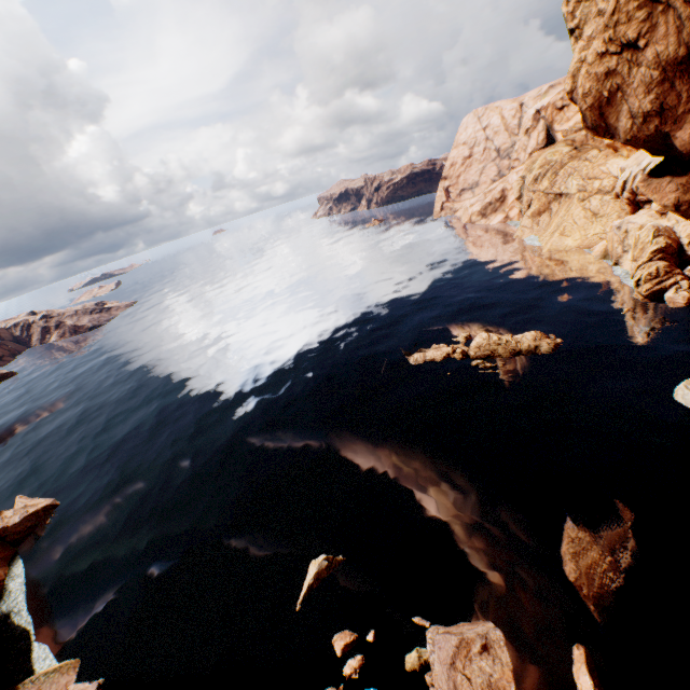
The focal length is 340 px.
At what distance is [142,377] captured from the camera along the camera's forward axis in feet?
225

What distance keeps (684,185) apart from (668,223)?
1450 inches

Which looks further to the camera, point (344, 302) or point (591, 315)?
point (344, 302)

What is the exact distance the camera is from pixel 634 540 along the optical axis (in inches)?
847

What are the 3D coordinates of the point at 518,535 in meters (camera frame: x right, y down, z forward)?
(11.89, 13.07, 23.70)

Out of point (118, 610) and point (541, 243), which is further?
point (541, 243)

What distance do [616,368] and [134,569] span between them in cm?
4893

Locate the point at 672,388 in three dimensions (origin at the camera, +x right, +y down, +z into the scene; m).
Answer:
(28.90, 3.86, 30.47)

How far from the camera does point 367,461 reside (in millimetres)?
33156

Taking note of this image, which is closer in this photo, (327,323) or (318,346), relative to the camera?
(318,346)

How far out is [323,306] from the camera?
73938mm

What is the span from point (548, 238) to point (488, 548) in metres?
63.5

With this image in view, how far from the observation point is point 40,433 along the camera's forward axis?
59625mm

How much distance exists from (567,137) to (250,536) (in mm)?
93599

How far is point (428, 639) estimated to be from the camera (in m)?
18.8

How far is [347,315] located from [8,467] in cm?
5891

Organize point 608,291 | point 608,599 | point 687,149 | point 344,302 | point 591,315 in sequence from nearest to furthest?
point 687,149
point 608,599
point 591,315
point 608,291
point 344,302

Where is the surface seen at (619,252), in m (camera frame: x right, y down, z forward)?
(40.81, -13.71, 51.31)

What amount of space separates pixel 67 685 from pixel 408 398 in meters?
35.1

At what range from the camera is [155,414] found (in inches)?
2114

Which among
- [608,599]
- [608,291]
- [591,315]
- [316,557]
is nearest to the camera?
[608,599]

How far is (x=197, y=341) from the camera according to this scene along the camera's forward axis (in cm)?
7812

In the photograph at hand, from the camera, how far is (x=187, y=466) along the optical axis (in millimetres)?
40469
